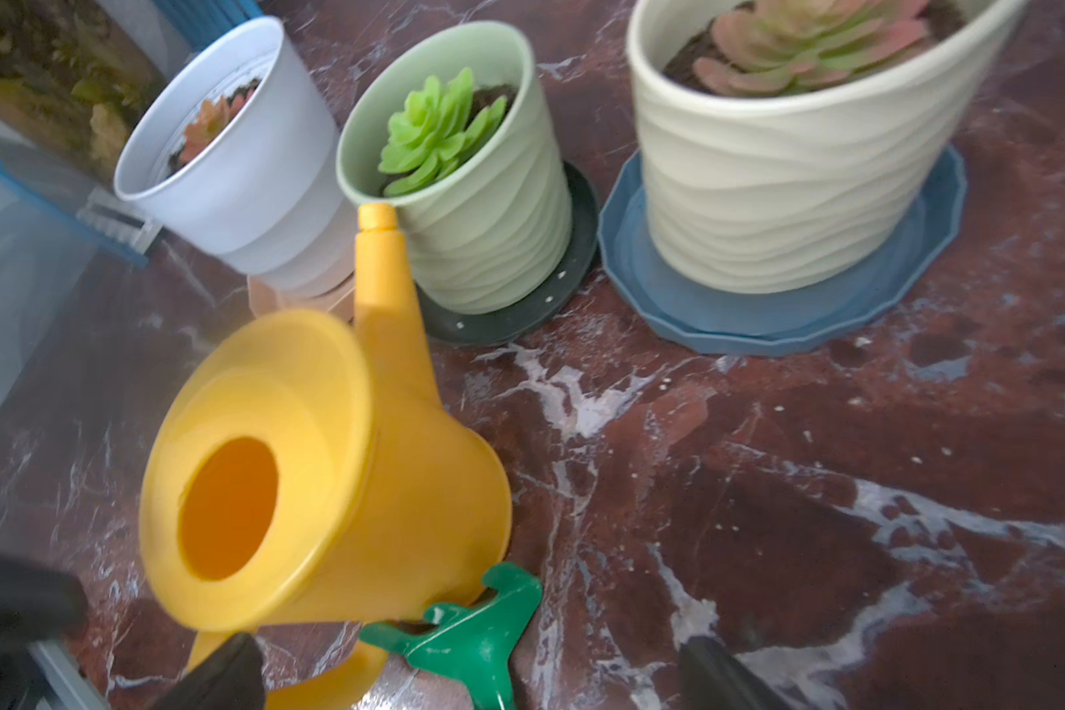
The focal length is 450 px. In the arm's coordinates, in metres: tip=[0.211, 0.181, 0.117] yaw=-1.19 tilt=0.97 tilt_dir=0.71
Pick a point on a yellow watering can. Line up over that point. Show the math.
Yellow watering can: pixel (326, 501)
Where the gripper would land: (584, 638)
Offset right in the picture ~ -0.038 m
Offset up in the picture ~ 0.032 m
Picture right, in the arm's axes = (cos(yaw), sin(yaw)) = (cos(-1.19), sin(-1.19)) = (0.372, -0.928)
Picture up, in the arm's axes = (-sin(yaw), cos(yaw)) = (0.928, 0.372)
Move = offset right * picture right + offset up * picture up = -0.038 * (0.372, -0.928) + 0.032 * (0.928, 0.372) = (0.016, 0.047) m
New position = tip + move = (0.211, 0.181) + (0.016, 0.047) = (0.227, 0.228) m
Length of the move = sqrt(0.016**2 + 0.047**2) = 0.050 m
Lined up before the move (within 0.02 m)? 0.050 >= 0.02, so no
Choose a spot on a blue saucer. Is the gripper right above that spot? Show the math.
Blue saucer: pixel (718, 322)
Where the gripper would land: (584, 638)
Offset right in the picture ~ 0.075 m
Offset up in the picture ~ 0.124 m
Picture right, in the arm's axes = (cos(yaw), sin(yaw)) = (cos(-1.19), sin(-1.19)) = (0.372, -0.928)
Picture up, in the arm's axes = (-sin(yaw), cos(yaw)) = (0.928, 0.372)
Move = offset right * picture right + offset up * picture up = 0.075 * (0.372, -0.928) + 0.124 * (0.928, 0.372) = (0.143, -0.023) m
New position = tip + move = (0.211, 0.181) + (0.143, -0.023) = (0.354, 0.158) m
Length of the move = sqrt(0.143**2 + (-0.023)**2) = 0.145 m
Lined up (within 0.02 m)? 0.145 >= 0.02, so no
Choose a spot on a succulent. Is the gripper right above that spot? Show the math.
Succulent: pixel (793, 44)
Where the gripper would land: (584, 638)
Offset right in the picture ~ 0.103 m
Offset up in the picture ~ 0.164 m
Picture right, in the arm's axes = (cos(yaw), sin(yaw)) = (cos(-1.19), sin(-1.19)) = (0.372, -0.928)
Picture up, in the arm's axes = (-sin(yaw), cos(yaw)) = (0.928, 0.372)
Move = offset right * picture right + offset up * picture up = 0.103 * (0.372, -0.928) + 0.164 * (0.928, 0.372) = (0.191, -0.035) m
New position = tip + move = (0.211, 0.181) + (0.191, -0.035) = (0.402, 0.146) m
Length of the move = sqrt(0.191**2 + (-0.035)**2) = 0.194 m
Lined up (within 0.02 m)? 0.194 >= 0.02, so no
